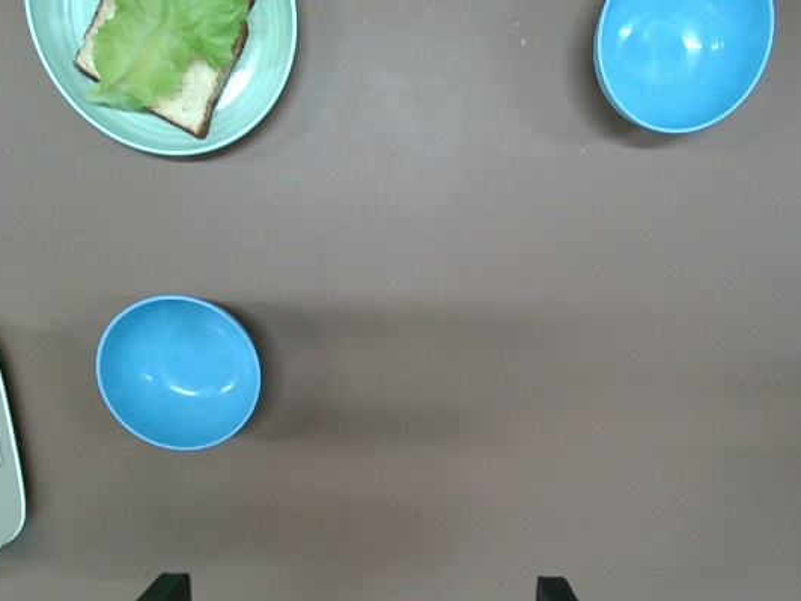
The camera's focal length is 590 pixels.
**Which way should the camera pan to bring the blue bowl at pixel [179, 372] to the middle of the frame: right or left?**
left

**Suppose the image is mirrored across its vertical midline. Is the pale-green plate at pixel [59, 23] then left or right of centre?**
right

